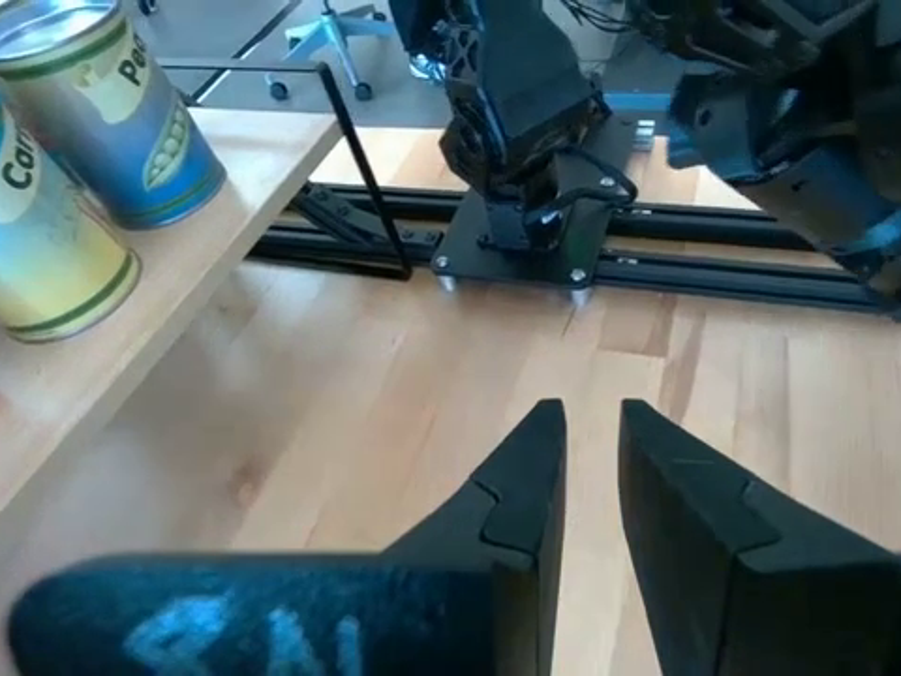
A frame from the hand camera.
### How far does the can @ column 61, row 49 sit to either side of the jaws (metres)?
left: 0.225 m

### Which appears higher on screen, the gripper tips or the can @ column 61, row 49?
the can @ column 61, row 49

